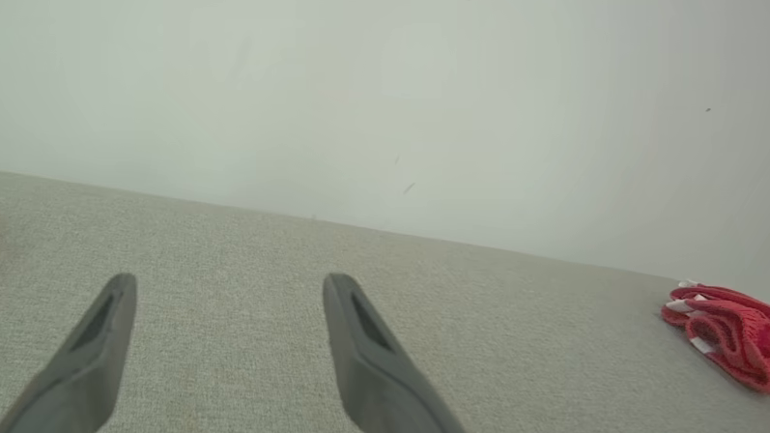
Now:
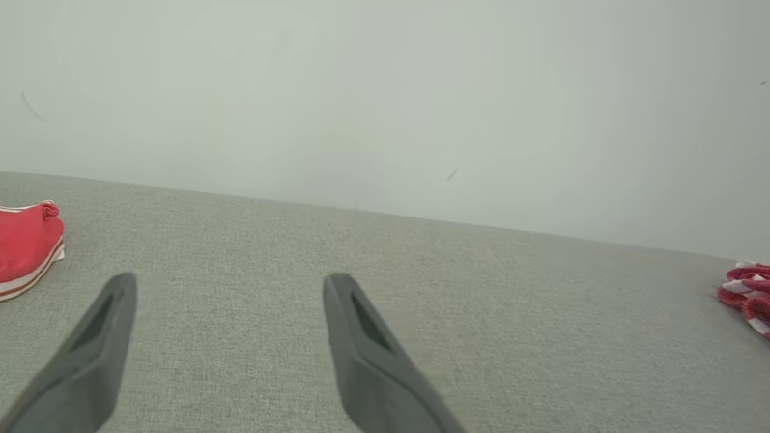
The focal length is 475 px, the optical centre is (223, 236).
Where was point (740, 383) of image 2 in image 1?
[684, 401]
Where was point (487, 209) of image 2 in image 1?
[442, 223]
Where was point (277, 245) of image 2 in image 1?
[228, 252]
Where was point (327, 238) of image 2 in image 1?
[281, 246]
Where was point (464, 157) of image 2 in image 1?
[420, 170]
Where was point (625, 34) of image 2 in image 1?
[577, 56]
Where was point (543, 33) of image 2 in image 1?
[499, 51]
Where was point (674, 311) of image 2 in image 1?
[620, 329]
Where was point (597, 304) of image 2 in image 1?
[546, 320]
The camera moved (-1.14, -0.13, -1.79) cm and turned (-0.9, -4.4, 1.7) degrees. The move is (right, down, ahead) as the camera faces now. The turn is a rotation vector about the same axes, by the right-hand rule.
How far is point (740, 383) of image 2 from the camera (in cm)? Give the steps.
Match in image 1: (684, 401)
Lens distortion: too large to triangulate
Depth: about 31.4 cm
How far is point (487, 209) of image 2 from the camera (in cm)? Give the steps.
Match in image 1: (442, 223)
Lens distortion: small
Without the rotation = (442, 223) rotated by (0.9, 4.4, -1.7) degrees = (487, 208)
Shift in y = 208 - 209 = -1 px, too small to triangulate
Depth: about 66.0 cm
